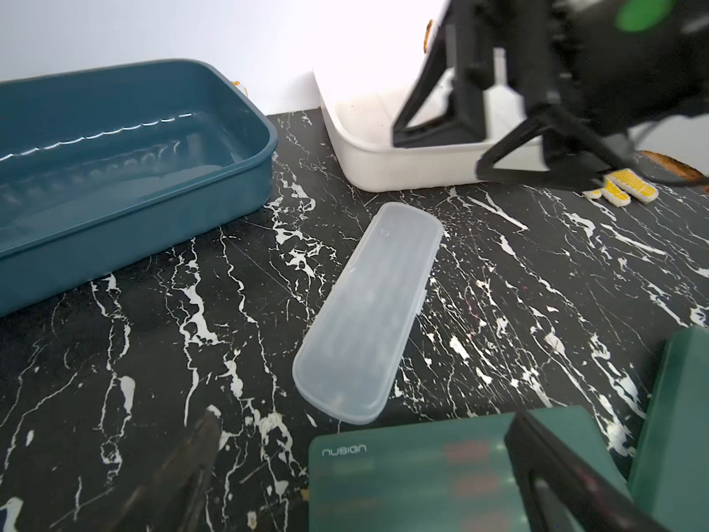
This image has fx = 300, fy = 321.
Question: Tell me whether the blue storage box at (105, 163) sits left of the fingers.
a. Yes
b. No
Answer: a. Yes

